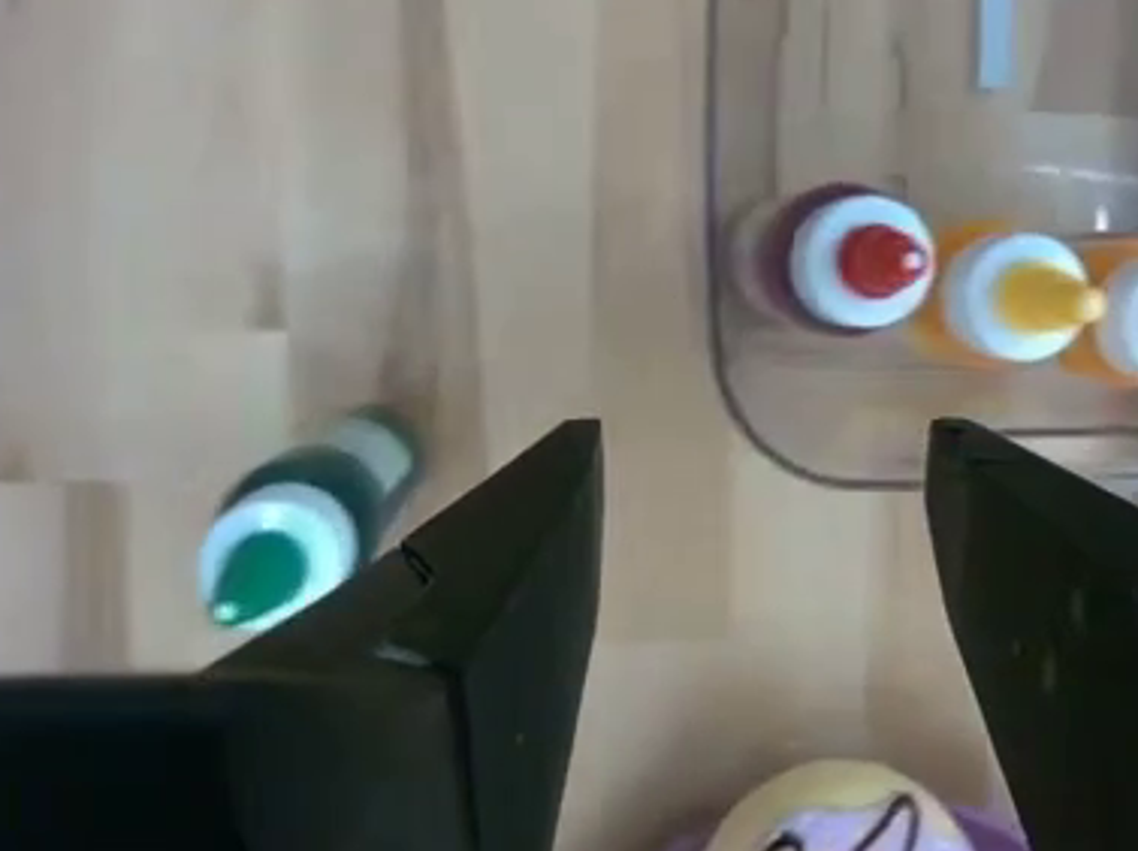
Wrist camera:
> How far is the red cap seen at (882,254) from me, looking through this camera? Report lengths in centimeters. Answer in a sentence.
The z-distance from the camera to the red cap seen at (882,254) is 19.9 centimeters.
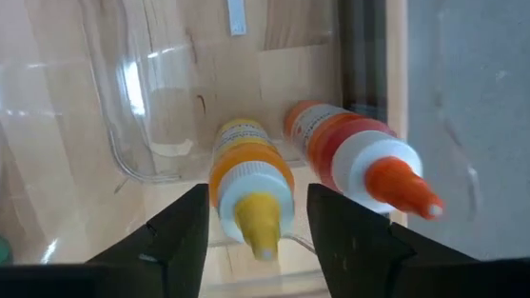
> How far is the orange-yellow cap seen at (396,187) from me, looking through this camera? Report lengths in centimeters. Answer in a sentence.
The z-distance from the camera to the orange-yellow cap seen at (396,187) is 9.7 centimeters.
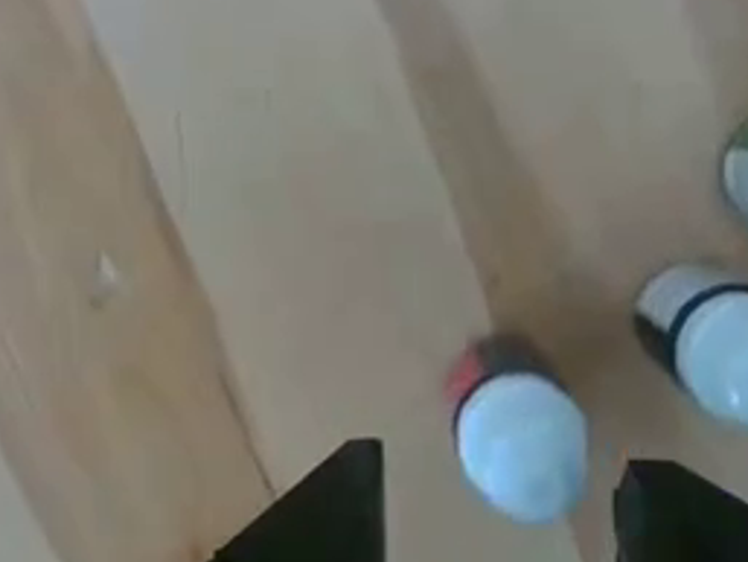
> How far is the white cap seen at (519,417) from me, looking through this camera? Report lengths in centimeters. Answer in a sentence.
The z-distance from the camera to the white cap seen at (519,417) is 12.2 centimeters.
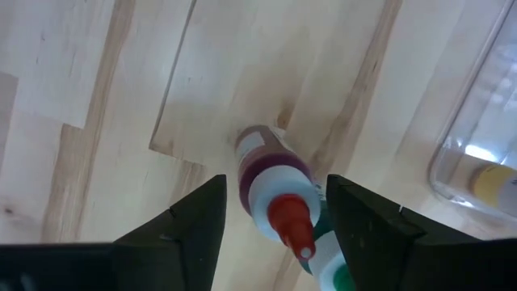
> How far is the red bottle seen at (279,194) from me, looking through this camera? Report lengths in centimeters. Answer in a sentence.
The z-distance from the camera to the red bottle seen at (279,194) is 9.6 centimeters.
